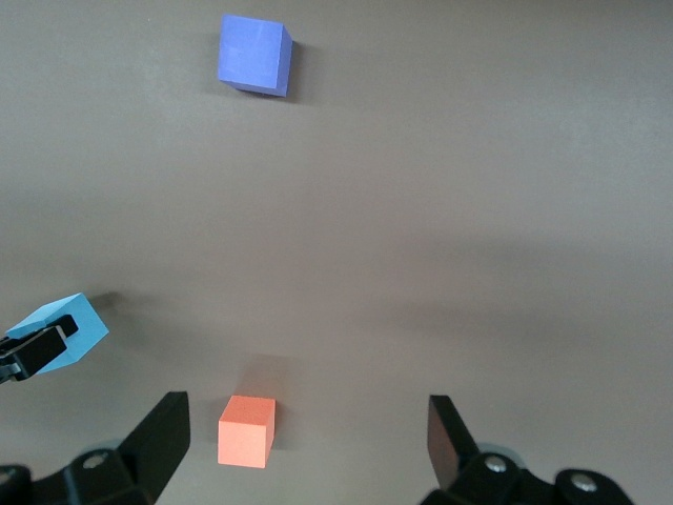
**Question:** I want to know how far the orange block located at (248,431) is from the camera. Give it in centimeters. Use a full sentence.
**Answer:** Looking through the camera, the orange block located at (248,431) is about 50.3cm away.

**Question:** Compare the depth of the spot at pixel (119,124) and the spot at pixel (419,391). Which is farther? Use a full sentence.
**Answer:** For the spot at pixel (119,124) versus the spot at pixel (419,391), the deeper object is the spot at pixel (419,391).

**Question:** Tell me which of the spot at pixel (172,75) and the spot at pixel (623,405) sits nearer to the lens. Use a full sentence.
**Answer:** Looking at the spot at pixel (172,75) and the spot at pixel (623,405), the camera sits closer to the spot at pixel (172,75).

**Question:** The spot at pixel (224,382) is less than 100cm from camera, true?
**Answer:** Yes

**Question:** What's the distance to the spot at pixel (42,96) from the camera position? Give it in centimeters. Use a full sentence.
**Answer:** The range from the camera to the spot at pixel (42,96) is 46.2cm.

